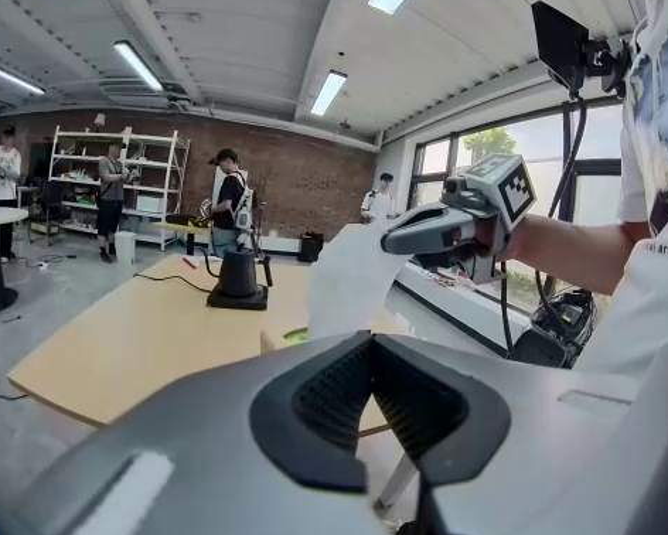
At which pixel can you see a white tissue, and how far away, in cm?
[350,285], 23.3 cm

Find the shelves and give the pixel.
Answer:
(153, 164)

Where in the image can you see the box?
(289, 334)

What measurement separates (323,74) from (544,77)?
101.81 inches

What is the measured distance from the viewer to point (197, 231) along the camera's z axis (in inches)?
76.96

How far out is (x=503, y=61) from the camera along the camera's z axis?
1.061 meters

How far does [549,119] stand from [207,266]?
3052mm

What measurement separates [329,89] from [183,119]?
10.386ft

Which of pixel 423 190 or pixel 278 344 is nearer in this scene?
pixel 278 344

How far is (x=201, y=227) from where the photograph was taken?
203.3cm

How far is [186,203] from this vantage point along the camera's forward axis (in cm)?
367.9

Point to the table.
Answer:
(116,351)

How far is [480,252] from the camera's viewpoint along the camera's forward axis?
213mm

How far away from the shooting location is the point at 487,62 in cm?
116.9

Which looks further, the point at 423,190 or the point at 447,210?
the point at 423,190

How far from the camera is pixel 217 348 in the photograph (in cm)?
50.9

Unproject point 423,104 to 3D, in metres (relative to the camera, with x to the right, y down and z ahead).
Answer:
(1.255, -2.368, 2.358)

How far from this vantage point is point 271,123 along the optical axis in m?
3.323

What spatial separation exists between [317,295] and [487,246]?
0.651ft

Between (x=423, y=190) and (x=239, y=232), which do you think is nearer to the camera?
(x=239, y=232)

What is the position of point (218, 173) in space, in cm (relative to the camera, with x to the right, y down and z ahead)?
(-196.5, -148.1, 319.3)
